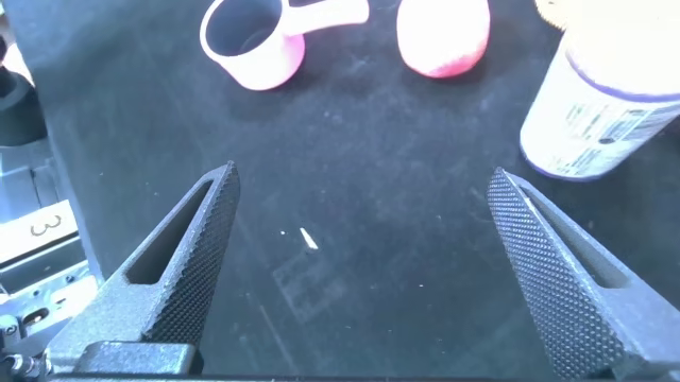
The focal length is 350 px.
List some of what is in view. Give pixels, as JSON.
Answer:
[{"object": "pan", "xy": [255, 42]}]

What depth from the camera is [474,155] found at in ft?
0.876

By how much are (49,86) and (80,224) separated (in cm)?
22.9

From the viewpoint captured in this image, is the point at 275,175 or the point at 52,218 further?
the point at 52,218

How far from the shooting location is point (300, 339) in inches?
10.44

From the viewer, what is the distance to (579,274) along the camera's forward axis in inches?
3.31

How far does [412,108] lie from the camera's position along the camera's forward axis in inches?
11.57

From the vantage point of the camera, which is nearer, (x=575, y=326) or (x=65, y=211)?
(x=575, y=326)

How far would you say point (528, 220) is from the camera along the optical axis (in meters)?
0.106

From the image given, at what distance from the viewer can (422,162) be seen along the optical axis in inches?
10.94

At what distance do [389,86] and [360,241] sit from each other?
140mm

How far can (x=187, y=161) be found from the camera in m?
0.353

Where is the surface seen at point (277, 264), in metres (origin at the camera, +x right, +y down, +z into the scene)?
(-0.050, 0.059, 0.290)

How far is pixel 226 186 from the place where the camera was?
0.122 m

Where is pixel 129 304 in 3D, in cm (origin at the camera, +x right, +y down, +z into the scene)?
(-4.7, 2.5, 7.7)

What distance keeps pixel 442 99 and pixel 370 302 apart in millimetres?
176

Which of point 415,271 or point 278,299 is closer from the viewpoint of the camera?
point 415,271

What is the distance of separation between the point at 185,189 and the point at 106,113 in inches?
6.82
